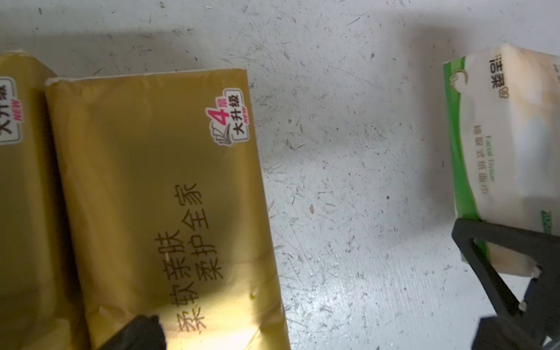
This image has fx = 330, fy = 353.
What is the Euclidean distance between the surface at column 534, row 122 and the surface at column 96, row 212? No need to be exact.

23 centimetres

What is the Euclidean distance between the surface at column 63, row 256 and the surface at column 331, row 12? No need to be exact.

23 centimetres

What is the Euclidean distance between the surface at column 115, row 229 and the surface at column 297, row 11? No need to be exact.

19 centimetres

